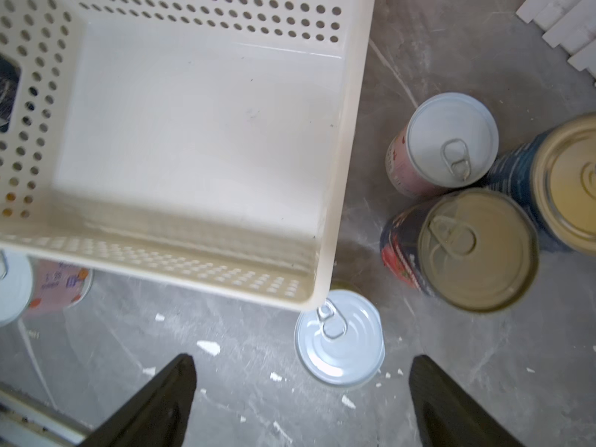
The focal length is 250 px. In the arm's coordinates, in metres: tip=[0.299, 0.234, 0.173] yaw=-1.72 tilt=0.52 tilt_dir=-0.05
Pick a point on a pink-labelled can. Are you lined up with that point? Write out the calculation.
Pink-labelled can: at (443, 149)
Spot straight below the gripper: (303, 305)
Error right in the picture ≈ 0.112 m
Error up in the picture ≈ 0.113 m
Picture right, in the arm's axes = (cos(yaw), sin(yaw)) = (cos(-1.72), sin(-1.72)) = (-0.149, -0.989)
Picture up, in the arm's axes = (-sin(yaw), cos(yaw)) = (0.989, -0.149)
Move = error right · picture right + error up · picture up = 0.112 · (-0.149, -0.989) + 0.113 · (0.989, -0.149) = (0.095, -0.128) m
Goal = tip + move = (0.299, 0.234) + (0.095, -0.128) = (0.394, 0.106) m
Distance to move = √(0.095² + (-0.128)²) = 0.159 m
Lined up (within 0.02 m)? 0.159 ≥ 0.02, so no
